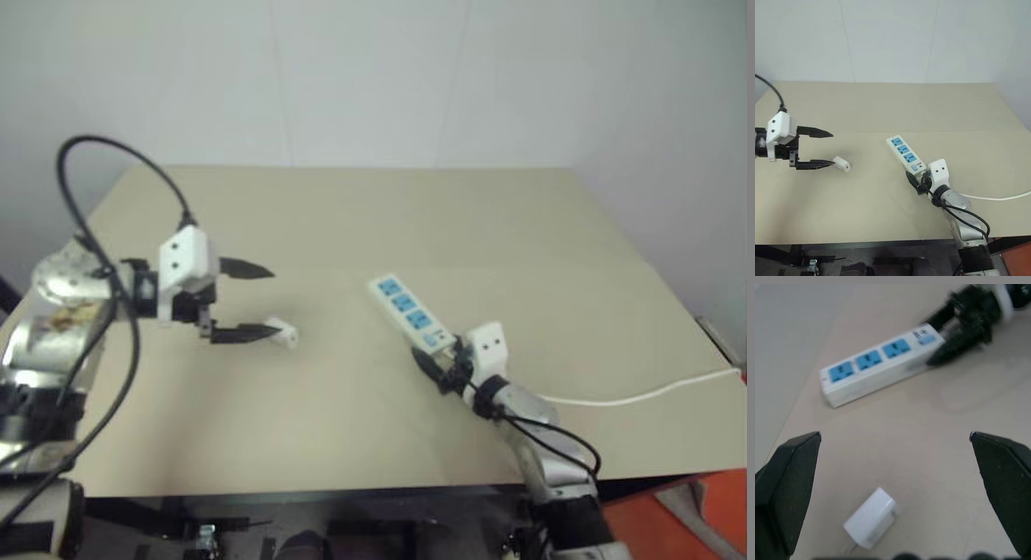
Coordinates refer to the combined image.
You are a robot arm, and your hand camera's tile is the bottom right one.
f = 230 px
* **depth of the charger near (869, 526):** 189 mm
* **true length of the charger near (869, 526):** 47 mm
